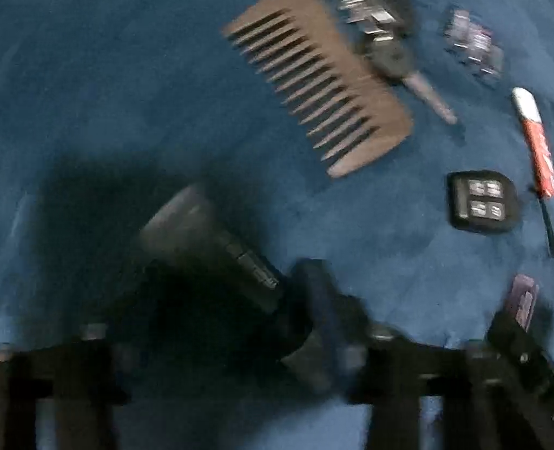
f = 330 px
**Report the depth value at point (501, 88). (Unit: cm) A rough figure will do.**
Roughly 19 cm.

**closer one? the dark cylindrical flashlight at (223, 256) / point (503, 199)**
The dark cylindrical flashlight at (223, 256).

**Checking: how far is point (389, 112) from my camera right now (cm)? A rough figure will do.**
Roughly 14 cm.

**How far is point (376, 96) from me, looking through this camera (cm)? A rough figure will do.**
Roughly 14 cm.

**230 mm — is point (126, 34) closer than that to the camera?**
Yes.

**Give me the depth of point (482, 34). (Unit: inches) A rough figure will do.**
Roughly 7 in.

